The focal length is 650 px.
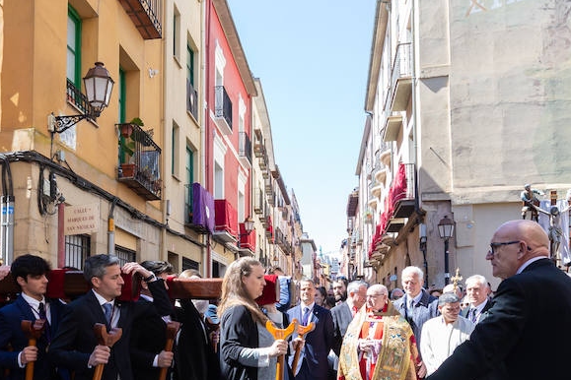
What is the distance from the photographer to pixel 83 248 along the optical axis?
39.4 feet

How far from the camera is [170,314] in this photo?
16.5 feet

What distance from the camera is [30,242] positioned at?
379 inches

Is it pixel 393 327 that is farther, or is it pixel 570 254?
pixel 570 254

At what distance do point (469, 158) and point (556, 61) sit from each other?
339 cm

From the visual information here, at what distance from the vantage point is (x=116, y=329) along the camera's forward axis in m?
4.08

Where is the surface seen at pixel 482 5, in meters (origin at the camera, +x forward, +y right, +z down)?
(21.06, 5.44, -5.13)

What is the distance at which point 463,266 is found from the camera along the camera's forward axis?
19346mm

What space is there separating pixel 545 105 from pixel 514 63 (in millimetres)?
1493

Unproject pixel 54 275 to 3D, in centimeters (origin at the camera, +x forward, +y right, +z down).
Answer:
(544, -202, 74)

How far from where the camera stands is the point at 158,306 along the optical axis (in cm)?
494

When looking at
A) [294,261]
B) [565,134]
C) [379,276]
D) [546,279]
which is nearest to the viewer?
[546,279]

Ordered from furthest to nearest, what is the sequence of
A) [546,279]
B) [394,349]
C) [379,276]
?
[379,276]
[394,349]
[546,279]

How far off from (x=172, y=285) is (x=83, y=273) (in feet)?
2.44

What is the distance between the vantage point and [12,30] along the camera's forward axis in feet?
33.9

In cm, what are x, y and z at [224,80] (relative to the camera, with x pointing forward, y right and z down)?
(2592, -250, -410)

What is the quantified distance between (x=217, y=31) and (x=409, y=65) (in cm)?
685

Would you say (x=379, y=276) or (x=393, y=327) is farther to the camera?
(x=379, y=276)

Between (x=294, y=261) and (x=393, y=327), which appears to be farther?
(x=294, y=261)

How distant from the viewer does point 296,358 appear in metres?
5.80

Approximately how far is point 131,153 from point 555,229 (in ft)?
33.3

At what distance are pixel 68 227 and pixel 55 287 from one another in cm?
578

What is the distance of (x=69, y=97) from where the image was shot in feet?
38.0
